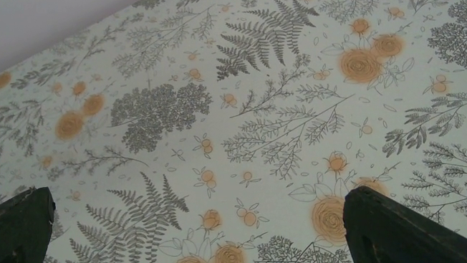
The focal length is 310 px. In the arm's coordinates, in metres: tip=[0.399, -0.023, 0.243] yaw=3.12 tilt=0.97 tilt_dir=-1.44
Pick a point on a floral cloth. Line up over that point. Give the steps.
Floral cloth: at (281, 86)
Spot straight below the gripper: (252, 247)
Offset right in the picture: about 0.050 m
Offset up in the picture: about 0.168 m
Picture right, in the arm's axes = (cos(yaw), sin(yaw)) = (cos(3.12), sin(3.12)) = (-1.000, 0.022)
Picture up, in the arm's axes = (-sin(yaw), cos(yaw)) = (-0.022, -1.000)
Move = offset right * picture right + offset up * picture up = 0.050 * (-1.000, 0.022) + 0.168 * (-0.022, -1.000) = (-0.054, -0.167) m
New position = tip + move = (0.399, -0.023) + (-0.054, -0.167) = (0.345, -0.190) m
Length of the move = sqrt((-0.054)^2 + (-0.167)^2) = 0.176 m
Lined up to begin with (within 0.02 m)? 0.176 >= 0.02, so no
